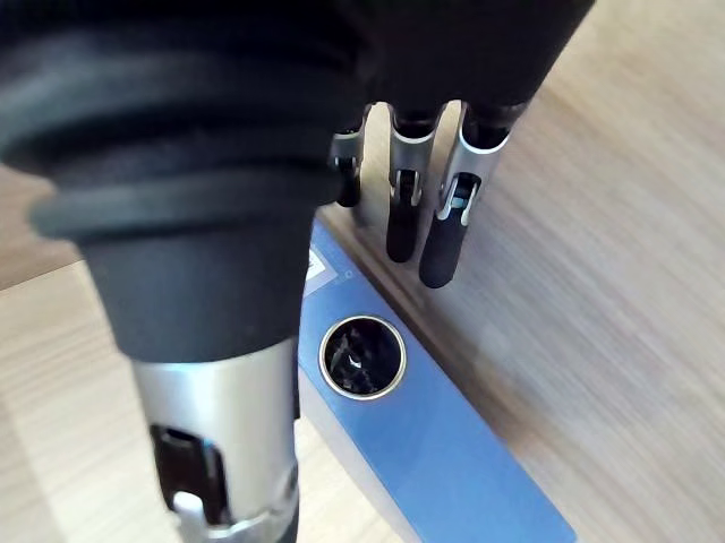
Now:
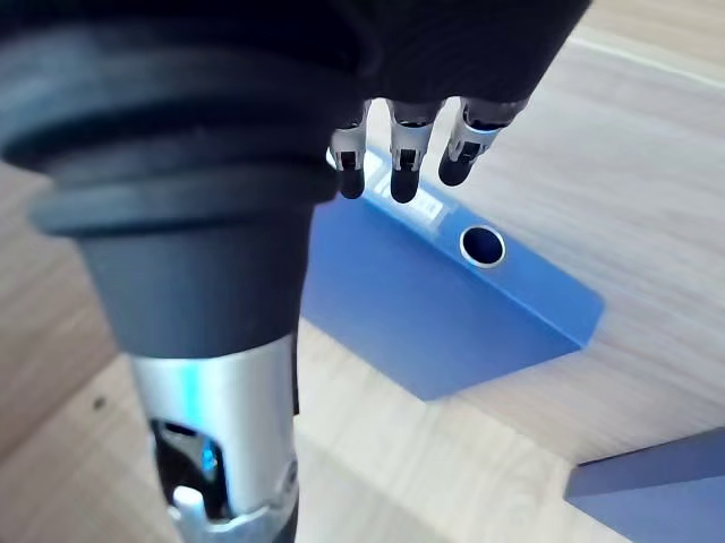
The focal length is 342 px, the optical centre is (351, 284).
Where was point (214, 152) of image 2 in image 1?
on the gripper
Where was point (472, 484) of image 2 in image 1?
out of view
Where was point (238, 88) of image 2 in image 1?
on the gripper
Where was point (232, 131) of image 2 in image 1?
on the gripper
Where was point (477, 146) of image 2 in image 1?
on the gripper
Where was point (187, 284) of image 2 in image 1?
on the gripper
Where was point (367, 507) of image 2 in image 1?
out of view
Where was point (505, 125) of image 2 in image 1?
on the gripper
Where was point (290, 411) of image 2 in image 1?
on the gripper
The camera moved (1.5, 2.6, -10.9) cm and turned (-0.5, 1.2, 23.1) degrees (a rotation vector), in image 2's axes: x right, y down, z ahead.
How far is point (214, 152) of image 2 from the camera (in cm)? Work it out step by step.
Match in image 1: it moves with the camera, so can't triangulate
Depth ≈ 4.9 cm
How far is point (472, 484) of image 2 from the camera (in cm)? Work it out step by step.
Match in image 1: out of view, so can't triangulate
Depth ≈ 40.2 cm
